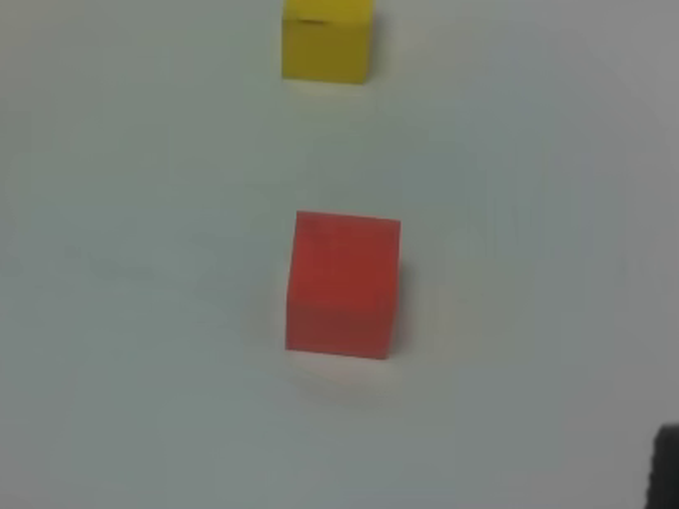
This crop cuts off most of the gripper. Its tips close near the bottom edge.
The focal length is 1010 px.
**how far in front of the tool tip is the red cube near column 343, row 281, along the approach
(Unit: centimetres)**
23.5

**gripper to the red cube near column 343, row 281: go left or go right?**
right

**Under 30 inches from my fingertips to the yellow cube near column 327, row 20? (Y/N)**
Y

